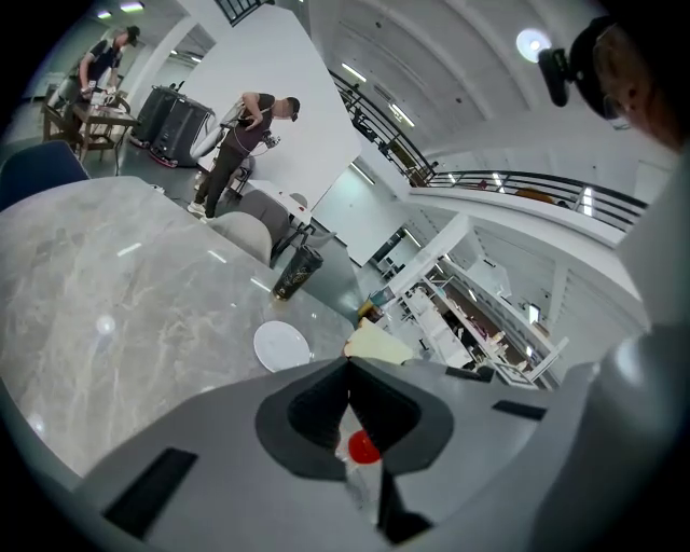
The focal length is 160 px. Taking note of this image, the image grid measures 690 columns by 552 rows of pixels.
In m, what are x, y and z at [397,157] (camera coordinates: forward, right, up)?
(3.741, 1.407, 3.226)

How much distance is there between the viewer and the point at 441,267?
272.9 centimetres

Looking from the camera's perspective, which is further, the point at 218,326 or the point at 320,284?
the point at 320,284

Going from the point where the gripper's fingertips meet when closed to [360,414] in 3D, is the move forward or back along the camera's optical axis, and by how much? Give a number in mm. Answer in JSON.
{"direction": "back", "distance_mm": 21}

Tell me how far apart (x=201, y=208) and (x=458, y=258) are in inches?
223.44

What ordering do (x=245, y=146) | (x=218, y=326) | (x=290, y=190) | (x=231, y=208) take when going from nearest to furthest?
(x=218, y=326) → (x=245, y=146) → (x=231, y=208) → (x=290, y=190)

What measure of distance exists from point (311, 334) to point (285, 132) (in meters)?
3.001

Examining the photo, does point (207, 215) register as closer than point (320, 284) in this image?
Yes

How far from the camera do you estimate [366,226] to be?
520.0cm

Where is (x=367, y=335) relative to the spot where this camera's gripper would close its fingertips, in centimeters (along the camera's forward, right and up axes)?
(12.7, 2.5, -3.7)

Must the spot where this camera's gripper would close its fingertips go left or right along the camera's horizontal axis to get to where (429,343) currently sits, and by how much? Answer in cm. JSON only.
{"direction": "right", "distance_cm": 98.5}

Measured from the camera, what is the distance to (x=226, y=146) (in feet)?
3.598

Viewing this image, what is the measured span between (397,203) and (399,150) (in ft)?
5.378

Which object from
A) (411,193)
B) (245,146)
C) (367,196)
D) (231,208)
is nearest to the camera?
(245,146)

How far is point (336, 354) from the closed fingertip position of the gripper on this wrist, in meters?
0.435

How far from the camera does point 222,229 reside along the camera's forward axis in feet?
1.930

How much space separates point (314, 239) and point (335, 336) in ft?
4.333

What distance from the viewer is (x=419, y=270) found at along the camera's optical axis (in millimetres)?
2393

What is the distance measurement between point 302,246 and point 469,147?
575.1cm

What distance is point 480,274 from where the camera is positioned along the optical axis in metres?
1.605

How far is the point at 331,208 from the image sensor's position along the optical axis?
474.1cm

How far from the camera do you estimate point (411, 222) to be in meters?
5.188

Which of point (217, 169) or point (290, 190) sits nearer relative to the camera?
point (217, 169)

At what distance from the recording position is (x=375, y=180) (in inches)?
175.91

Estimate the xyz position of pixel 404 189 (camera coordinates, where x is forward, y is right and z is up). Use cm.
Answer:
(395.6, 160.6, 236.6)

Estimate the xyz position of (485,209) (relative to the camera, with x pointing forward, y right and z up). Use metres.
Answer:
(1.830, 2.031, 0.969)

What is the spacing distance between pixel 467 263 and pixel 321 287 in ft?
13.055
